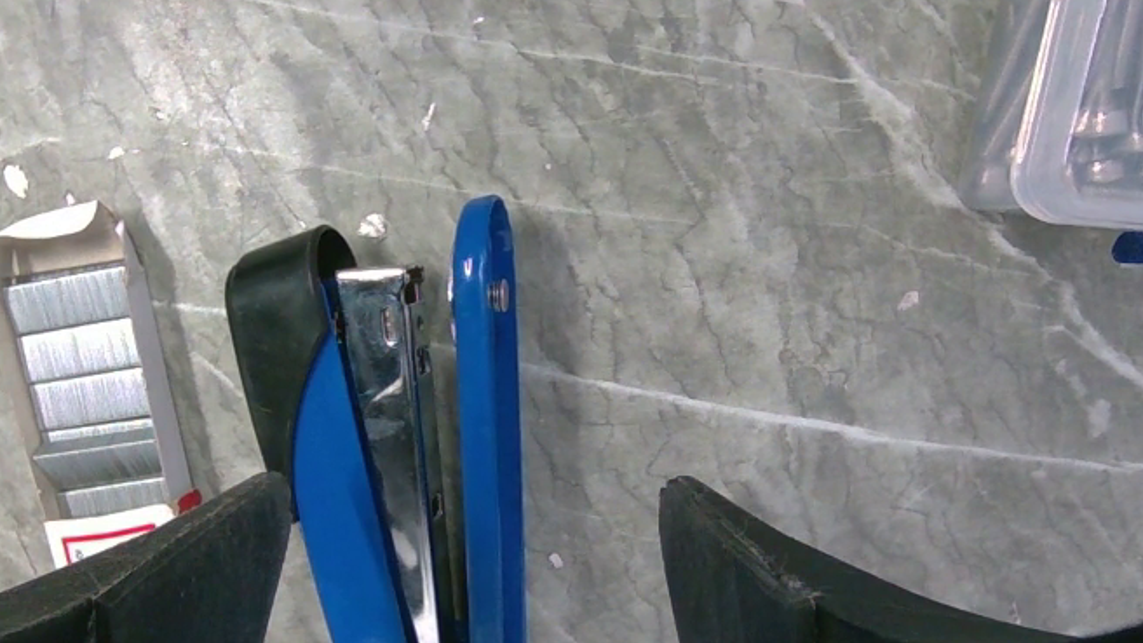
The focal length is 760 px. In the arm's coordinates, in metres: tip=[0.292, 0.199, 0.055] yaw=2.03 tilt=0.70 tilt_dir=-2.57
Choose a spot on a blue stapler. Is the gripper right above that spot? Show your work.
Blue stapler: pixel (419, 586)
Where the gripper would land: (480, 477)
Offset right in the image ≈ -0.016 m
Offset up in the image ≈ -0.030 m
Image right, in the arm's axes = (cos(yaw), sin(yaw)) = (cos(2.03), sin(2.03)) = (-0.443, 0.896)
Image up, in the arm's axes = (-sin(yaw), cos(yaw)) = (-0.896, -0.443)
Move = offset right × image right + offset up × image up = -0.016 × (-0.443, 0.896) + (-0.030) × (-0.896, -0.443) = (0.034, -0.001) m
Goal = tip + move = (0.292, 0.199) + (0.034, -0.001) = (0.326, 0.198) m
Length of the move = √(0.034² + (-0.001)²) = 0.034 m
Lined up (within 0.02 m)? 0.034 ≥ 0.02, so no
